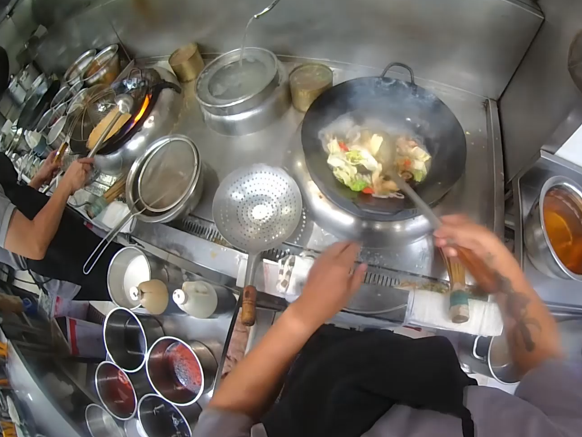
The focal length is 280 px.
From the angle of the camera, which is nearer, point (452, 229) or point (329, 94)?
point (452, 229)

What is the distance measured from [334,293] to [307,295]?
0.138 feet

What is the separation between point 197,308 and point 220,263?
245 mm

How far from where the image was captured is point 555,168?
515 millimetres

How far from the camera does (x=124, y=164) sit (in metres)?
0.994

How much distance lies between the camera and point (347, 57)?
101.2 centimetres

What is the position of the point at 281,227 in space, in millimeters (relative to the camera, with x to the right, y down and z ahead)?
(-27, 24, 782)

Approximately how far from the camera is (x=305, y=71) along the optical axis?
883 mm

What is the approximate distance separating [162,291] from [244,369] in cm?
31.0

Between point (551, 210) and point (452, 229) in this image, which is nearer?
point (452, 229)

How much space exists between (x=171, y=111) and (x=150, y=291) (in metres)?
0.807

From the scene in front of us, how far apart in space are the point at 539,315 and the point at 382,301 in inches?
15.77

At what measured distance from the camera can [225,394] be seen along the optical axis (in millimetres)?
362

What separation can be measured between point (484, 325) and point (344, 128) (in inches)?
27.22

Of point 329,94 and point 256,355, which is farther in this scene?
point 329,94

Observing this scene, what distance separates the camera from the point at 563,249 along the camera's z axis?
48.2cm

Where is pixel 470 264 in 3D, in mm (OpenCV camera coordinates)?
(294, 81, 389)

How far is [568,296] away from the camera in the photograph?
0.493 m

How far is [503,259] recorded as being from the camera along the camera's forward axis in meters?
0.347

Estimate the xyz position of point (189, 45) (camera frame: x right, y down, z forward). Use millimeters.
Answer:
(-511, -774, 1050)

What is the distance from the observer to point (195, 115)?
1053mm
